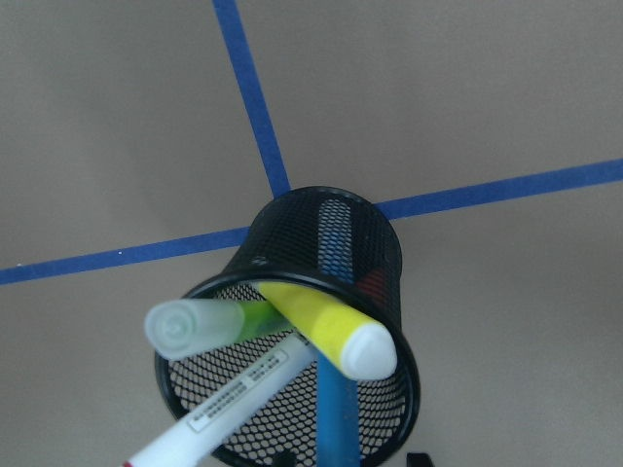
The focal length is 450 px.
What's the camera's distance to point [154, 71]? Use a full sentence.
The distance from the camera to point [154, 71] is 21.2 cm.
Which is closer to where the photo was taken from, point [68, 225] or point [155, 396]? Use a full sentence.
Comparing point [68, 225] and point [155, 396], the smaller distance from the camera belongs to point [68, 225].
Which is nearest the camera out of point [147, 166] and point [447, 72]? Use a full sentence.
In the comparison between point [147, 166] and point [447, 72], the closer to the camera is point [447, 72].
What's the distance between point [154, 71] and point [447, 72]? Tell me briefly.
Straight-line distance, point [154, 71] to point [447, 72]: 13.4 cm.
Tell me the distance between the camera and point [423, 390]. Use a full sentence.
In this image, the depth of point [423, 390] is roughly 25.7 cm.
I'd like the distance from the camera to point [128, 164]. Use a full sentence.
The camera sees point [128, 164] at a depth of 23.3 cm.
